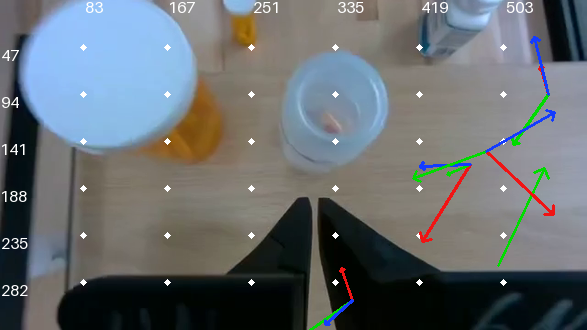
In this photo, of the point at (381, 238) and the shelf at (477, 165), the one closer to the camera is the point at (381, 238).
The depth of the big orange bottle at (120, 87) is 0.081 meters.
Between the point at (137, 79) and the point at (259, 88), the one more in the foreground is the point at (137, 79).
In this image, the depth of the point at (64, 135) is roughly 0.078 meters.
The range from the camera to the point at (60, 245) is 0.271 meters.
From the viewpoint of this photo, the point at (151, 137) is 0.081 meters away.
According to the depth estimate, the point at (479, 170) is 0.148 meters from the camera.
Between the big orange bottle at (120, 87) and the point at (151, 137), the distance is 0.016 meters.
